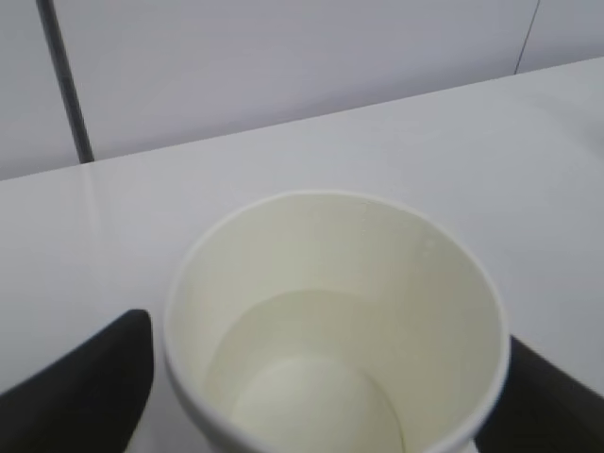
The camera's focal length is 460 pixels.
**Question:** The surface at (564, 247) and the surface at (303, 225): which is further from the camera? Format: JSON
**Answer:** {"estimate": "surface at (564, 247)"}

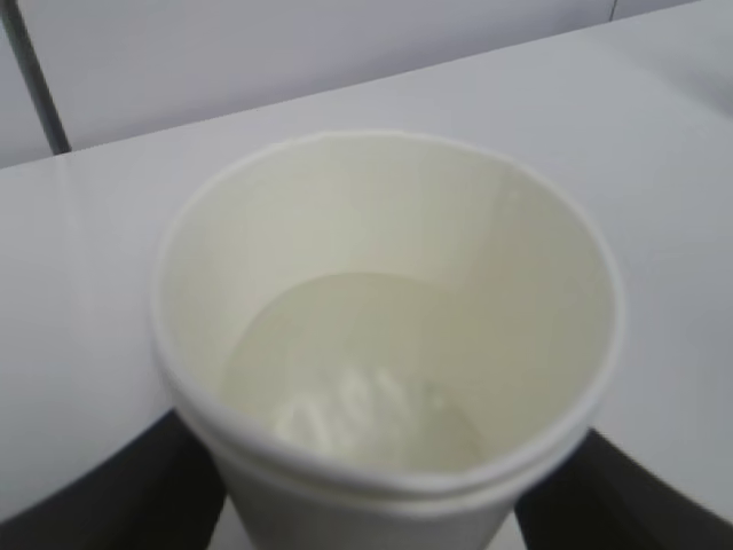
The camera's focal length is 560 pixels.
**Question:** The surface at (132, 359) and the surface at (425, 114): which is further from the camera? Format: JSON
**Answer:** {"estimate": "surface at (425, 114)"}

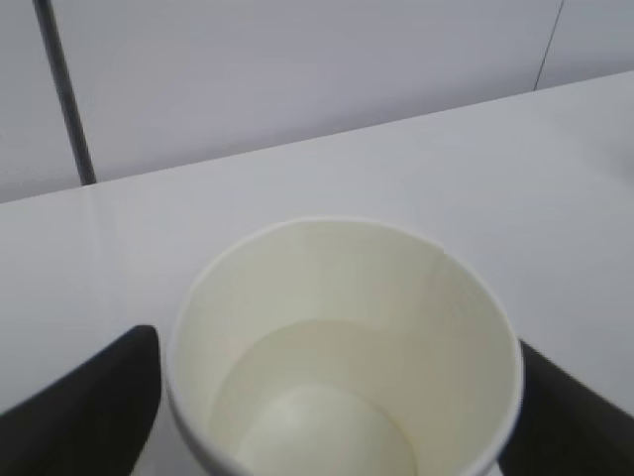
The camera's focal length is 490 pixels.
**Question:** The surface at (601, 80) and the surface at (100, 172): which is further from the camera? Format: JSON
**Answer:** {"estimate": "surface at (601, 80)"}

